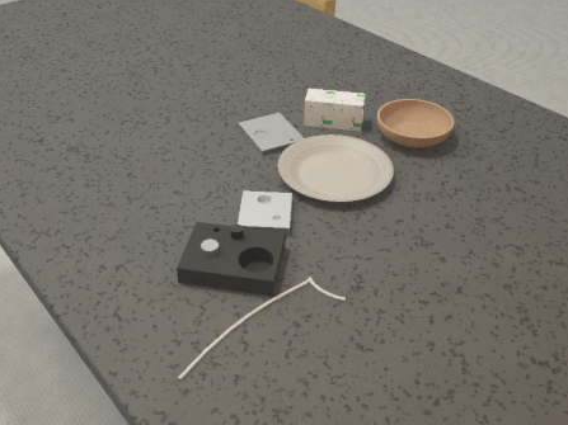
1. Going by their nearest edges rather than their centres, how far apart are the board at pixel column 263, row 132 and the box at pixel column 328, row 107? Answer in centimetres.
2.5
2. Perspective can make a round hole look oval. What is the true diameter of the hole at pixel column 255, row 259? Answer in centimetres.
4.6
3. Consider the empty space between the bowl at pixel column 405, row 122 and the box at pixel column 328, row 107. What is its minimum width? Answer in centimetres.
2.4
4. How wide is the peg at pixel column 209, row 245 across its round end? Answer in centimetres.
2.2
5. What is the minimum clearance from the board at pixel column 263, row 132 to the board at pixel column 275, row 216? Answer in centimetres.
11.2
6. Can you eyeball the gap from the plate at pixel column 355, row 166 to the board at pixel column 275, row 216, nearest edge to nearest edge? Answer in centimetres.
0.6
